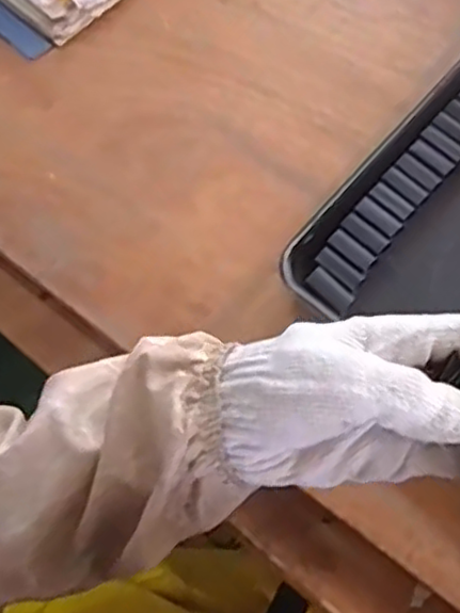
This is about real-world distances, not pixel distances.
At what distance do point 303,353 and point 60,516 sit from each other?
135 mm

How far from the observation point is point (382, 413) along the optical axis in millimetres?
288

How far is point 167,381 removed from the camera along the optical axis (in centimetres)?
31.6

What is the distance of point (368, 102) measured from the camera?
0.51 metres

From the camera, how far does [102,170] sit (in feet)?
1.59

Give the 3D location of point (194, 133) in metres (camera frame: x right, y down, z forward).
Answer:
(-0.024, -0.122, 0.493)

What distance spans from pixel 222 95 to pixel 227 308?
16.3 cm

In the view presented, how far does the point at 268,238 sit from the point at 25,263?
0.16 m

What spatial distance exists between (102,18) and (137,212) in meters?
0.17

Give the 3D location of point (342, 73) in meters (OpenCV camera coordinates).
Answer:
(0.085, -0.177, 0.514)

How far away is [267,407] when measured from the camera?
0.30m

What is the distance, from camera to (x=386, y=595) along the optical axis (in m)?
0.41

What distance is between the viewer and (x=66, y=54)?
0.52 meters

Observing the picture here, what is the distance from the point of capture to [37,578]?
351mm

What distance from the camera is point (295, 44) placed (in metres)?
0.52

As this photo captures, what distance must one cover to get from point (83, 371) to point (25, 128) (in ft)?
0.68

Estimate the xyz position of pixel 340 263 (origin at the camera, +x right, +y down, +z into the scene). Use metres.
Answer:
(0.071, -0.028, 0.445)

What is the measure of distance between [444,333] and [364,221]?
0.510 feet
